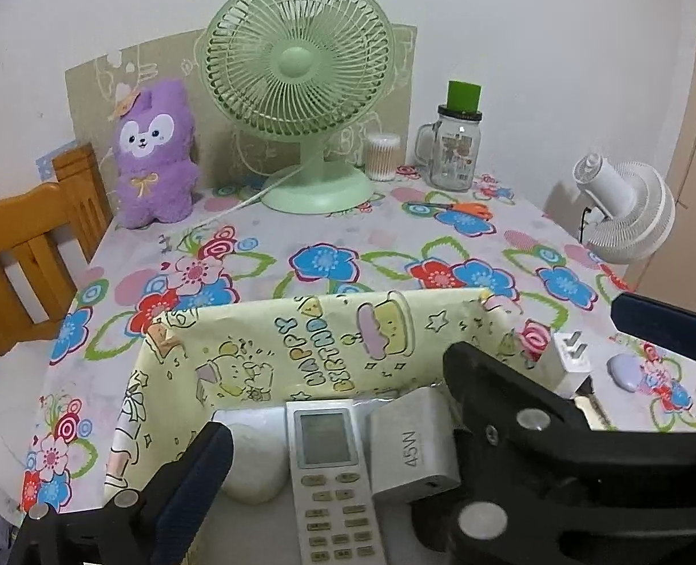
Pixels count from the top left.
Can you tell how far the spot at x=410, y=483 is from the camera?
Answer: approximately 15.3 cm
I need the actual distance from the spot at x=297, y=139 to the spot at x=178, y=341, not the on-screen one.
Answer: approximately 31.3 cm
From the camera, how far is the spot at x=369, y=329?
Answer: approximately 19.6 cm
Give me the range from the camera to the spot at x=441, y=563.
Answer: approximately 14.5 cm
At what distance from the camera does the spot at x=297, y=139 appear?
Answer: approximately 41.0 cm
